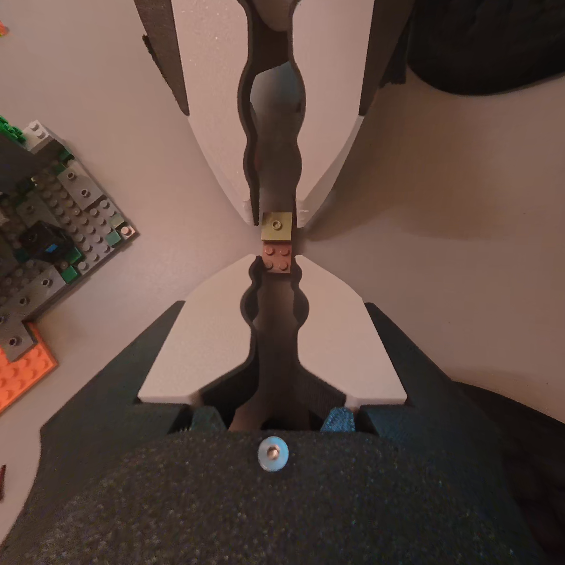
the spot at (310, 423) depth (from camera): 13.3 centimetres
the spot at (454, 252) z distance from camera: 14.4 centimetres
range offset the brown plate at pixel (277, 258) behind the spot at (399, 337): 5.8 centimetres
3D distance between the spot at (538, 19) and the brown plate at pixel (277, 258): 19.9 centimetres
